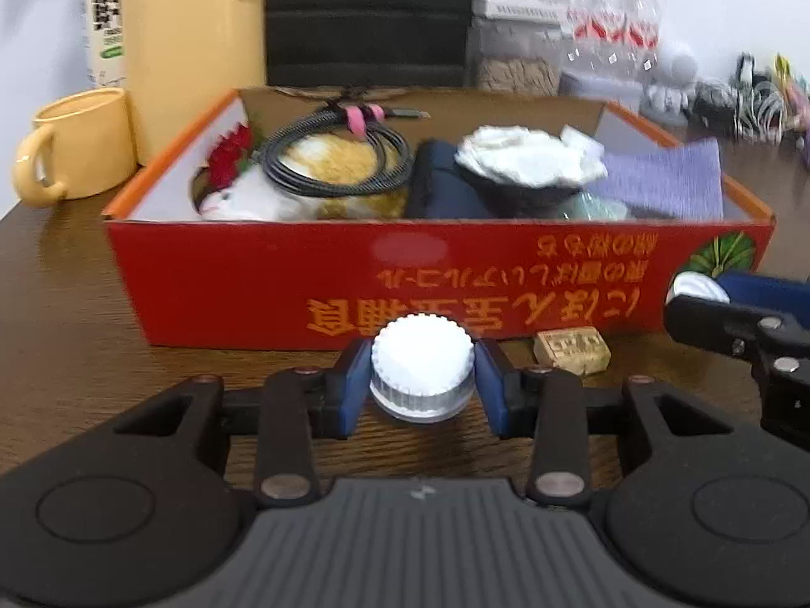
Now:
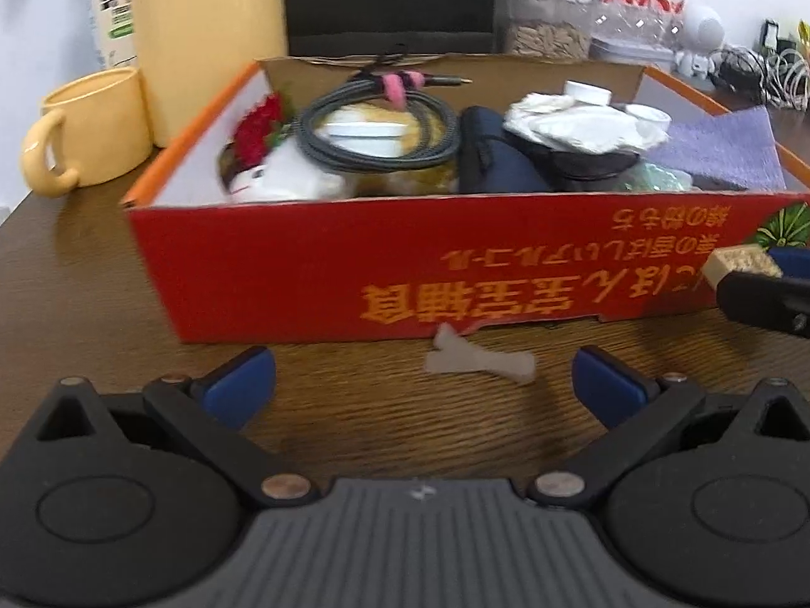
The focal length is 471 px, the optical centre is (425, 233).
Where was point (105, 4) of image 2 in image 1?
[98, 25]
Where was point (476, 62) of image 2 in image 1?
[441, 96]
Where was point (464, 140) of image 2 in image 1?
[416, 171]
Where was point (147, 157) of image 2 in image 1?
[130, 174]
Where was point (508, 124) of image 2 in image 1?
[458, 157]
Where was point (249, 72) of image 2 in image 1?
[226, 100]
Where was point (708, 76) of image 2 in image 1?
[682, 110]
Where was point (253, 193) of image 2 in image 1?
[221, 213]
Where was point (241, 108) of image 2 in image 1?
[215, 134]
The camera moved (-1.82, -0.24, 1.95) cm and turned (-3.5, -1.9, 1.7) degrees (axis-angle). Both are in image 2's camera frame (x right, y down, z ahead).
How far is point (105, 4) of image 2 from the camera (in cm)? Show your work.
Same point in image 1: (98, 25)
Lens distortion: too large to triangulate
Depth by eye ≈ 33.9 cm
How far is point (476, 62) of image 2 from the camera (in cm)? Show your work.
Same point in image 1: (441, 96)
Lens distortion: too large to triangulate
Depth by eye ≈ 35.0 cm
